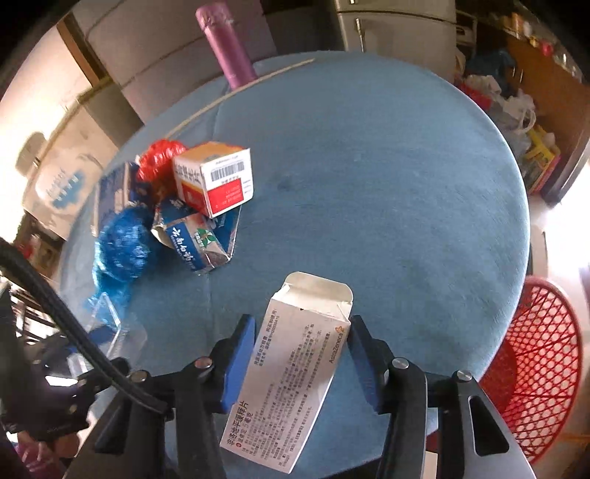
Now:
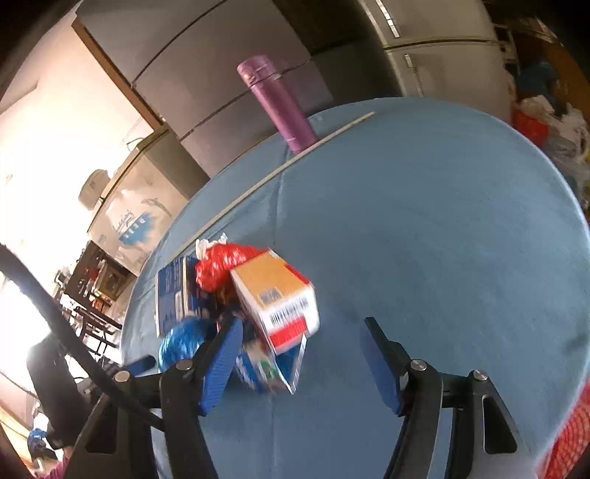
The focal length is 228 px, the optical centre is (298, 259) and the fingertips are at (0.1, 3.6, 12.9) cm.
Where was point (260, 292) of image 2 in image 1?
[201, 157]
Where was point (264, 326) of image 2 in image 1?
[204, 181]
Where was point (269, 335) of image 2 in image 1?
[207, 192]
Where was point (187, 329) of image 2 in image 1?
[125, 215]
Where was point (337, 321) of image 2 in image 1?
[273, 189]
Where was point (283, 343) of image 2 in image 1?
[220, 205]
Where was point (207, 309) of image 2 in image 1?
[145, 203]
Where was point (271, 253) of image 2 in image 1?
[211, 142]
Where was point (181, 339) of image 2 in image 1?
[118, 224]
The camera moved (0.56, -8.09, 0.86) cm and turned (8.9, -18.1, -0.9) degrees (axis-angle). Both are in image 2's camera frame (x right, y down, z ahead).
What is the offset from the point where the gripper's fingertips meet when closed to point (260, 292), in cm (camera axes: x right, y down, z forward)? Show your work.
In image 1: (201, 157)
Lens distortion: too large to triangulate
Depth ~ 17.0 cm
Right of the camera = (x - centre x) * depth / focal length = (260 - 298) * 17.0 / 228 = -2.8 cm
Down from the camera = (y - centre y) * depth / focal length = (292 - 259) * 17.0 / 228 = 2.5 cm
From the fingertips = (right, down, depth) - fingertips = (-2.8, 2.5, 17.0) - (0.1, 3.6, 12.9) = (-2.9, -1.1, 4.1) cm
Between the fingers? no
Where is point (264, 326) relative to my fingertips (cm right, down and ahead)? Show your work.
In image 1: (204, 181)
Lens distortion: too large to triangulate
Depth ~ 15.8 cm
Right of the camera ~ -2.5 cm
Down from the camera ~ 4.8 cm
From the fingertips = (right, down, depth) - fingertips = (-2.5, 4.8, 15.8) - (0.1, 3.6, 12.9) = (-2.6, 1.2, 2.9) cm
Between the fingers? no
